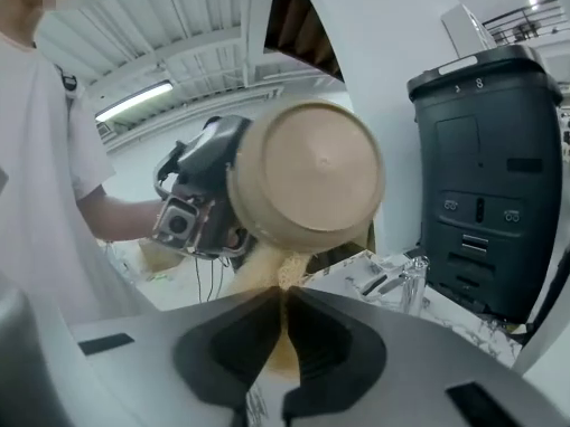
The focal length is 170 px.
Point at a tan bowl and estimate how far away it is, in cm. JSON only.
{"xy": [305, 181], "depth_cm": 7.7}
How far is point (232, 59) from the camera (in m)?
1.897
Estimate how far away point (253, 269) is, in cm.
11.6
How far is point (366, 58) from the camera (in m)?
0.611
